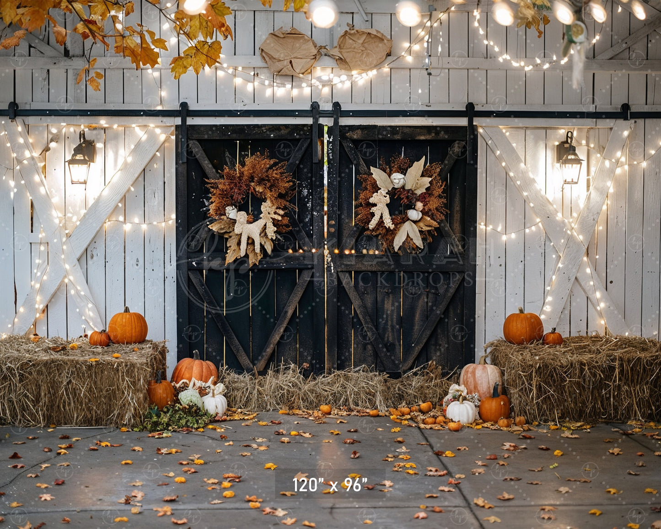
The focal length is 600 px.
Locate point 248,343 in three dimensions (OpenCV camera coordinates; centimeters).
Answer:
(-83, 80, 605)

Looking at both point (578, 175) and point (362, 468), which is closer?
point (362, 468)

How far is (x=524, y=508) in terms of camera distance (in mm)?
3369

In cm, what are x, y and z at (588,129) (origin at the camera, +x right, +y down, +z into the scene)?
(262, -137, 606)

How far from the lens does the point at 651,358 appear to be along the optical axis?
5.03 meters

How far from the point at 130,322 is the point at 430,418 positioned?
2803mm

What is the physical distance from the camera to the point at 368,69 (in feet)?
19.4

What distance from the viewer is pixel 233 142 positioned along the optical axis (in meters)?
6.00

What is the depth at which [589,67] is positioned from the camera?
5.98 metres

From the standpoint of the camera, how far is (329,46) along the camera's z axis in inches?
234

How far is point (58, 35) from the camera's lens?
12.0 feet

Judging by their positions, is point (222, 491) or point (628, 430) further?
point (628, 430)

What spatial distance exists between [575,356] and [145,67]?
4.87 m

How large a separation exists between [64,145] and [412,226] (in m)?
3.58

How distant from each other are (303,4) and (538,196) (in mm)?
3249

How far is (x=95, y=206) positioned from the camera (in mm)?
5910

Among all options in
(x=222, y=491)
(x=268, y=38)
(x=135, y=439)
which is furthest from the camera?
(x=268, y=38)

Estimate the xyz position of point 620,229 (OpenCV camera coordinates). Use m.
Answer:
(2.94, -0.35, 6.04)

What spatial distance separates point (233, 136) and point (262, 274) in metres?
1.40

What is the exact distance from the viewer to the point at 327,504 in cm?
342

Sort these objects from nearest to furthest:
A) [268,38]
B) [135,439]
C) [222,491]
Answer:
[222,491]
[135,439]
[268,38]

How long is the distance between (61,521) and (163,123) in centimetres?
391

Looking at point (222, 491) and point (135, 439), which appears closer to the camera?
point (222, 491)
